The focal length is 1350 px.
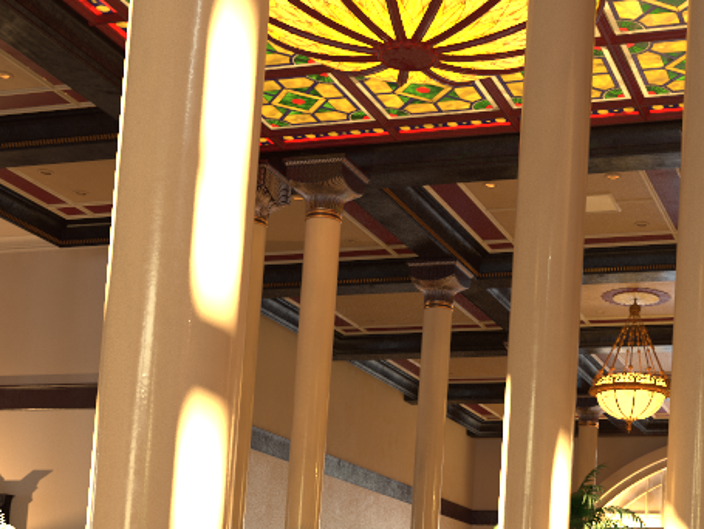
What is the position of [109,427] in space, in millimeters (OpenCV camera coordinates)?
(-583, 397, 3324)

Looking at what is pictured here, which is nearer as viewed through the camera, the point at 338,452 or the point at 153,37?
the point at 153,37

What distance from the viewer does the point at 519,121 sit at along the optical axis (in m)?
13.3

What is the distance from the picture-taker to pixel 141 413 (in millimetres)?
3293

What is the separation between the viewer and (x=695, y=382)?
6.20 m

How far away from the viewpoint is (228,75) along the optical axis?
3560 mm

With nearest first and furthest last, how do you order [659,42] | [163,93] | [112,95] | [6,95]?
[163,93] → [659,42] → [112,95] → [6,95]

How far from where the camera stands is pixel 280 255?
18.3 metres

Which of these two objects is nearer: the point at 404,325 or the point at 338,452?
the point at 404,325

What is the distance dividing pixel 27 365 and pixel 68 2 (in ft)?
24.6

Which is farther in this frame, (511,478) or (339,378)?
(339,378)

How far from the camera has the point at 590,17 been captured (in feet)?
23.3

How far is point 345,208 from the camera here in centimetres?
1624

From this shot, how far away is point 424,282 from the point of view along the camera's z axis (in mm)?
16866

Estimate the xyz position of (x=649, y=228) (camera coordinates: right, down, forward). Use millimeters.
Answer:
(3493, -442, 16072)

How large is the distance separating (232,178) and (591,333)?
1764 cm

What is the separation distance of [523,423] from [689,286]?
3.32ft

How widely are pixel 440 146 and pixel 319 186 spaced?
1264mm

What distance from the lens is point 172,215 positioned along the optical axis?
135 inches

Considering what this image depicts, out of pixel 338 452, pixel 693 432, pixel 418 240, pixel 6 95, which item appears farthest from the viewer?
pixel 338 452

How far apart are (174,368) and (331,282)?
10.4 m

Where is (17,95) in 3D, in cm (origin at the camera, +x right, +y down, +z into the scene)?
(-317, -153, 1385)

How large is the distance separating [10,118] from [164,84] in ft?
36.8
